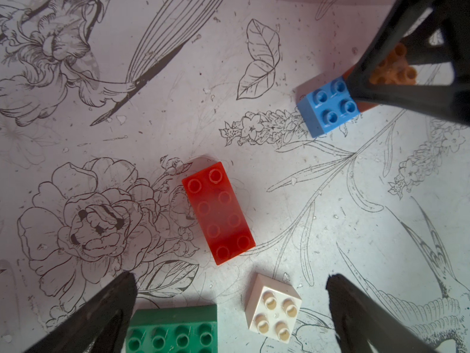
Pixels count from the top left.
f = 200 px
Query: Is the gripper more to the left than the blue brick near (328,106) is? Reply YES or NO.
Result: YES.
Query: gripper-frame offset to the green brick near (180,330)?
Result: Left: 0.038 m, down: 0.069 m, forward: 0.016 m.
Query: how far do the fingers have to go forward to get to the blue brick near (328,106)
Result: 0.094 m.
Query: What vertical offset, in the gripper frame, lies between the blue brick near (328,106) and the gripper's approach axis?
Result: Up: 0.061 m.
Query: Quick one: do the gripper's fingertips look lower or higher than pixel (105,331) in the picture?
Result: Higher.
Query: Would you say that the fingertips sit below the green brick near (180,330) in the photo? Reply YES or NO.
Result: NO.
